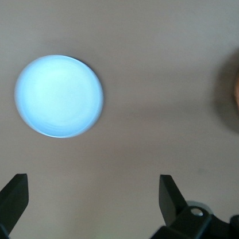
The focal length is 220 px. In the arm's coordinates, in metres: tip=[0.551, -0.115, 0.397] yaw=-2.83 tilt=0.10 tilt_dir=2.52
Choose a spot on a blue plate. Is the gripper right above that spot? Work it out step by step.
Blue plate: at (58, 95)
Spot straight below the gripper: (94, 103)
Offset right in the picture ≈ -0.085 m
Offset up in the picture ≈ 0.019 m
Picture right, in the arm's axes = (cos(yaw), sin(yaw)) = (cos(-2.83), sin(-2.83)) = (-0.952, -0.307)
Picture up, in the arm's axes = (-sin(yaw), cos(yaw)) = (0.307, -0.952)
Move = offset right × picture right + offset up × picture up = -0.085 × (-0.952, -0.307) + 0.019 × (0.307, -0.952) = (0.087, 0.008) m
New position = tip + move = (0.551, -0.115) + (0.087, 0.008) = (0.638, -0.107) m
Distance to move = √(0.087² + 0.008²) = 0.087 m
Lined up (within 0.02 m)? 0.087 ≥ 0.02, so no
